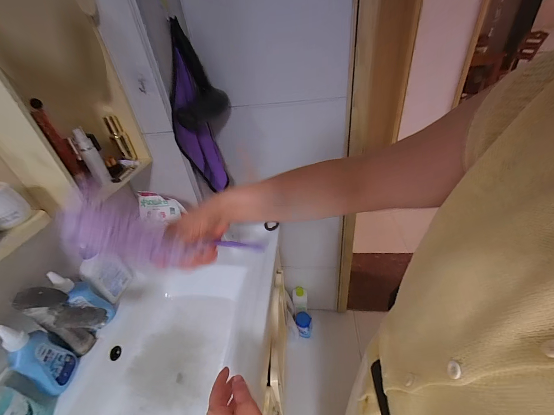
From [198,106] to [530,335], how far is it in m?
0.804

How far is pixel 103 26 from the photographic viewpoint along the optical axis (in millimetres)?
517

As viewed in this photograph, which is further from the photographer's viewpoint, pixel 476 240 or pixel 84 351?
pixel 84 351

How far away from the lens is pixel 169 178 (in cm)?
78.2

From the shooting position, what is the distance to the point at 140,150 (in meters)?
0.704

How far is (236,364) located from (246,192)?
0.443 metres

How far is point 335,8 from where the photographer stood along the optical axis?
2.049ft

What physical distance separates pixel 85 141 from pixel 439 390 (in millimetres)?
693

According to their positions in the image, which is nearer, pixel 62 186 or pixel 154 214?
pixel 62 186

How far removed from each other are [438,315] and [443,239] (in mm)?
69

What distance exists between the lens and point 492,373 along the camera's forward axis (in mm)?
164

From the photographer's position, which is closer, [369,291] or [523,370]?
[523,370]

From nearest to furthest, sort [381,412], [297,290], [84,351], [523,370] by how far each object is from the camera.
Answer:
[523,370], [381,412], [84,351], [297,290]

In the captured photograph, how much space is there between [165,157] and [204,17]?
0.477 meters

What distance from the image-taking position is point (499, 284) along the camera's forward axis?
0.175 metres

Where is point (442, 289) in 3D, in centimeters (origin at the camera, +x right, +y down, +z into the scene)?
(14.6, 7.2, 21.7)

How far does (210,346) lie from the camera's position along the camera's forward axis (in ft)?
2.000

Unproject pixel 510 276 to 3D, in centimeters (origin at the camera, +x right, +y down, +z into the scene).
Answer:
(16.1, 4.7, 17.0)

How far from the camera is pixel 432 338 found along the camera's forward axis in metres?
0.221

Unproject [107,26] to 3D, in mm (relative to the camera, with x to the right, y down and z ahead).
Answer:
(-353, -379, 515)

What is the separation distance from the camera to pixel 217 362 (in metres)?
0.576

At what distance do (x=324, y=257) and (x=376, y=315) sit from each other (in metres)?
0.537

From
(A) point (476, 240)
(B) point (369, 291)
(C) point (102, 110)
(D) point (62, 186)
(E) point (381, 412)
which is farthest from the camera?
(B) point (369, 291)
